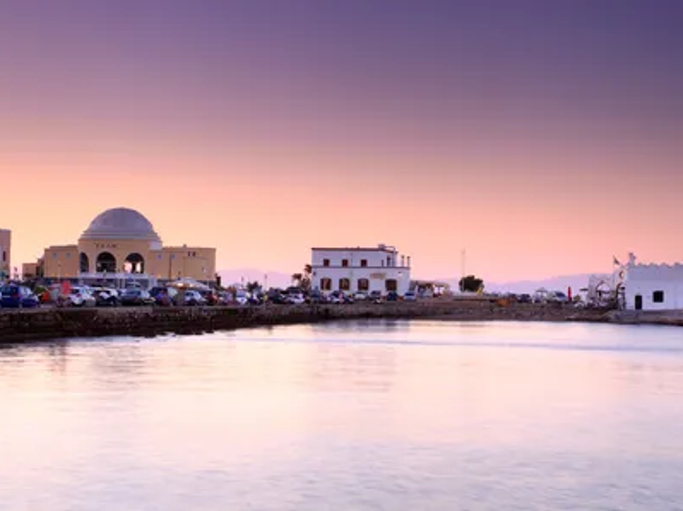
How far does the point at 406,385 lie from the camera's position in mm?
38597

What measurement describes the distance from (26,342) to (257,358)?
42.2 feet

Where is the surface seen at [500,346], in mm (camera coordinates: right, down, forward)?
(9493, 5422, 67592)

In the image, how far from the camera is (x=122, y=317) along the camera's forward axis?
70.3 m

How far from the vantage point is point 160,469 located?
20700 mm

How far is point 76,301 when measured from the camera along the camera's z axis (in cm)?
7732

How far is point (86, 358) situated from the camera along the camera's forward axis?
1824 inches

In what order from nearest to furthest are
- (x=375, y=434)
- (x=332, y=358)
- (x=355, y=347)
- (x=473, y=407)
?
1. (x=375, y=434)
2. (x=473, y=407)
3. (x=332, y=358)
4. (x=355, y=347)

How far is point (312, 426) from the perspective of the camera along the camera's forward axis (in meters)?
27.1

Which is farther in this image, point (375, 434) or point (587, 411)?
point (587, 411)

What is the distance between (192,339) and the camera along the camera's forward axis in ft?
218

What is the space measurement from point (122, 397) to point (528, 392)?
529 inches

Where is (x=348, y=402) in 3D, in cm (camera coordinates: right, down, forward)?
(20, 426, 3250)

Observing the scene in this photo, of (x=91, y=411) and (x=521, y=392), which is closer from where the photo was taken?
(x=91, y=411)

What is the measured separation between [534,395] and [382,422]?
964cm

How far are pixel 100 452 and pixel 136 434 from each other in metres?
2.40

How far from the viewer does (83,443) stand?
76.7 feet

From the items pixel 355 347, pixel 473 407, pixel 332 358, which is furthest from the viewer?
pixel 355 347

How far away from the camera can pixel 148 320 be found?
74.5 meters

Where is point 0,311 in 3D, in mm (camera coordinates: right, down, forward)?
(-17682, 2937, 57300)

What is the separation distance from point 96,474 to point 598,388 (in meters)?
23.5

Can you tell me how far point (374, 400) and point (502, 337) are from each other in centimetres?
4854

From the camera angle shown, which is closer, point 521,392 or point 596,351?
point 521,392
